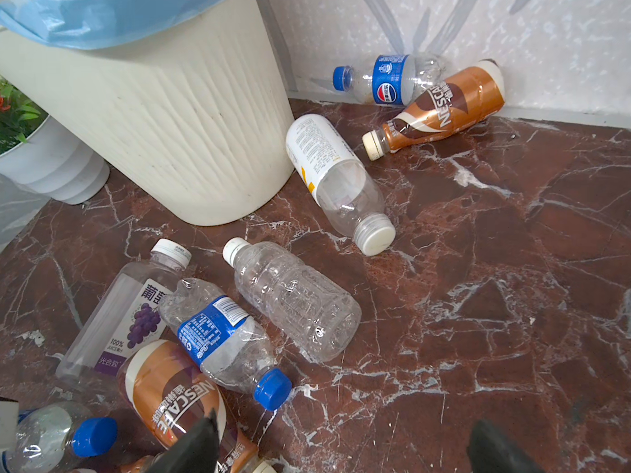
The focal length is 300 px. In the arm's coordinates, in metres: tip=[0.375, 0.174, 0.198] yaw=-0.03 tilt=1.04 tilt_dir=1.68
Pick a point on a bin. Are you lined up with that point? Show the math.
Bin: at (162, 126)
Spot straight below the gripper: (392, 449)
Error right in the image ≈ -0.173 m
Error up in the image ≈ 0.241 m
Image right, in the arm's axes = (cos(yaw), sin(yaw)) = (cos(-0.03), sin(-0.03)) = (1.000, -0.030)
Image up, in the arm's axes = (-sin(yaw), cos(yaw)) = (0.030, 1.000)
Move = error right * image right + error up * image up = -0.173 * (1.000, -0.030) + 0.241 * (0.030, 1.000) = (-0.166, 0.246) m
Goal = tip + move = (0.375, 0.174) + (-0.166, 0.246) = (0.209, 0.420) m
Distance to move = sqrt((-0.166)^2 + 0.246^2) = 0.297 m
Lined up (within 0.02 m)? 0.297 >= 0.02, so no
